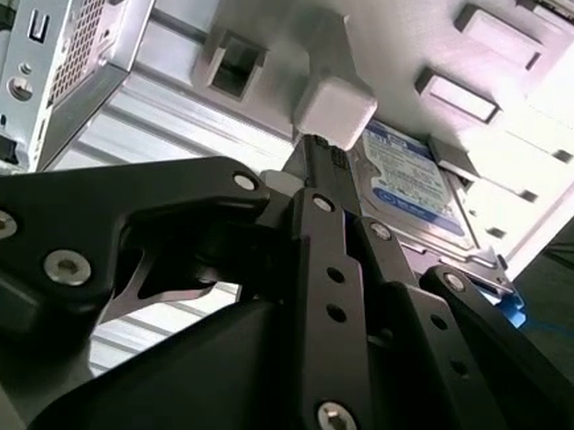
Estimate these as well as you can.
Is the spot at x=359, y=303 or the spot at x=222, y=76 the nearer one?
Answer: It's the spot at x=359, y=303.
How much distance separates the camera from the spot at x=356, y=373?
Answer: The spot at x=356, y=373 sits about 3.0 inches away.
Checking: how far is the spot at x=222, y=76 from the spot at x=359, y=303?
Answer: 10.6 inches
how far away is the spot at x=138, y=414 from the spot at x=540, y=361
Answer: 3.3 inches
Taking the spot at x=138, y=414 as the closer one, how much farther is the spot at x=540, y=361?
Answer: Depth difference is 1.8 inches.
distance from camera to the spot at x=65, y=265?
Answer: Its depth is about 3.0 inches.
